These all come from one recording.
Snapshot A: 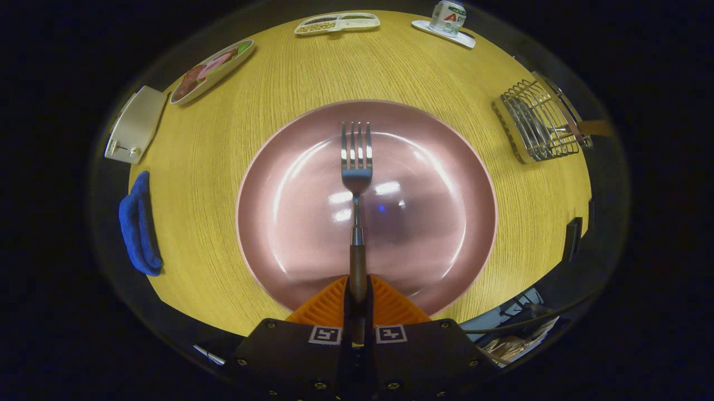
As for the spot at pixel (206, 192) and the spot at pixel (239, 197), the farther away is the spot at pixel (206, 192).
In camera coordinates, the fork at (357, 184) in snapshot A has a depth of 134 mm.
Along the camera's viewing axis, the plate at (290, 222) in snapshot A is 140 mm out.
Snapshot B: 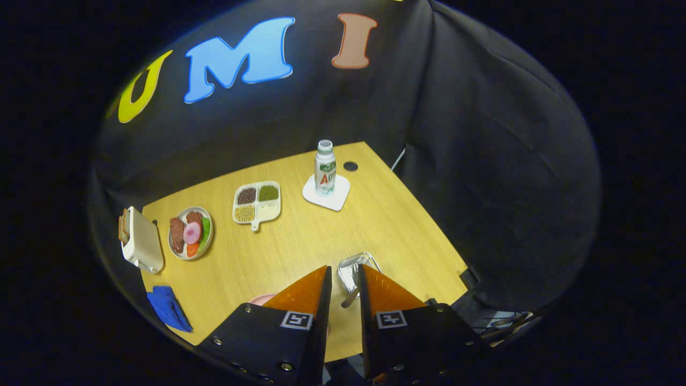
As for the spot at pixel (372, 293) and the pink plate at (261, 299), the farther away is the pink plate at (261, 299).
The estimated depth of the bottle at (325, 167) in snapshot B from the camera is 462 mm.
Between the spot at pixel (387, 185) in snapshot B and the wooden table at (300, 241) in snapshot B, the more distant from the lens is the spot at pixel (387, 185) in snapshot B.
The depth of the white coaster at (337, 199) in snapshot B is 552 mm.
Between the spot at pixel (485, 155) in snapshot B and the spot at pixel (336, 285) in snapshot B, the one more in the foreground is the spot at pixel (336, 285) in snapshot B.
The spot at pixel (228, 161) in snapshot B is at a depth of 553 mm.
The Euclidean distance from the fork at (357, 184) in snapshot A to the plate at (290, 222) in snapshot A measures 64 mm.
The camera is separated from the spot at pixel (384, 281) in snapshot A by 138 mm.
